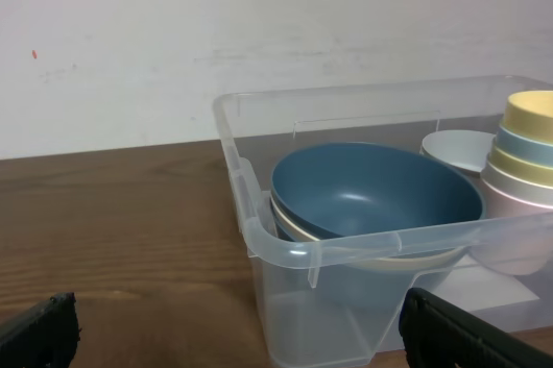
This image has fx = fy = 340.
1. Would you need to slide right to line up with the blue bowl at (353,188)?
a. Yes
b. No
a.
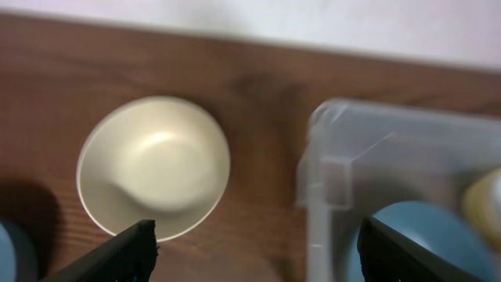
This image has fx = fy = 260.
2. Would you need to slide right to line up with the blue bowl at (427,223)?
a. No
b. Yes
b.
